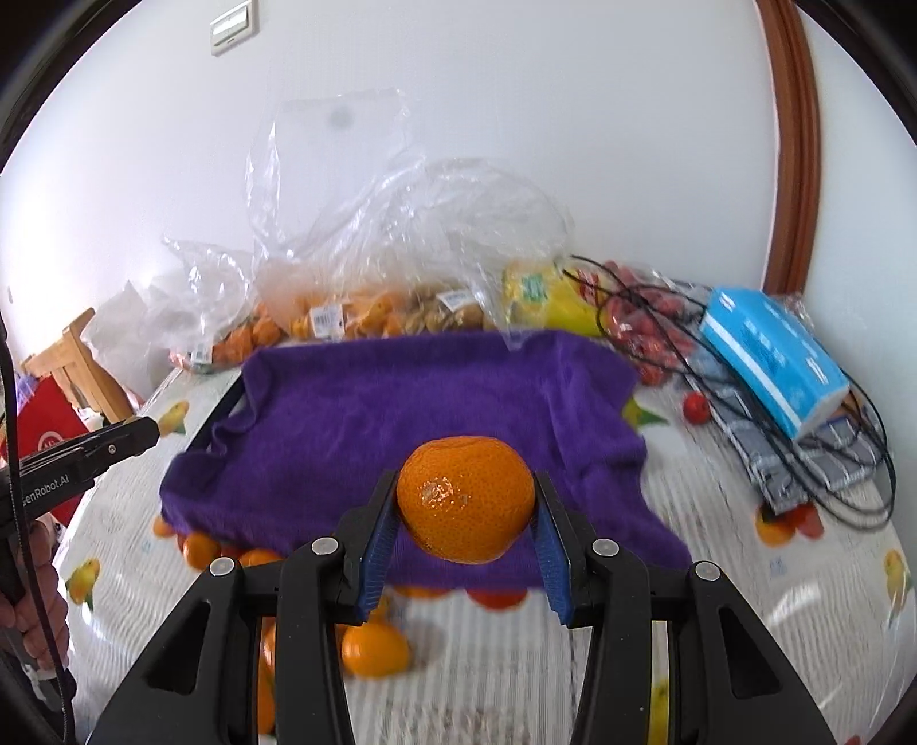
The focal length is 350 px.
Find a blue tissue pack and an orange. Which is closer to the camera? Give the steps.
Blue tissue pack: pixel (759, 337), depth: about 22.5 cm
Orange: pixel (466, 492), depth: about 9.6 cm
Compare the depths: 9.6 < 22.5
Closer to the camera: orange
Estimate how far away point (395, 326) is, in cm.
38.4
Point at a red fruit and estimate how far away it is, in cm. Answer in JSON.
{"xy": [695, 407], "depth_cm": 24.7}
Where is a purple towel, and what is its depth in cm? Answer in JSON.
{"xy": [332, 415], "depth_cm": 30.2}
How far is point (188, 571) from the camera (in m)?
0.18
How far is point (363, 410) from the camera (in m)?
0.30
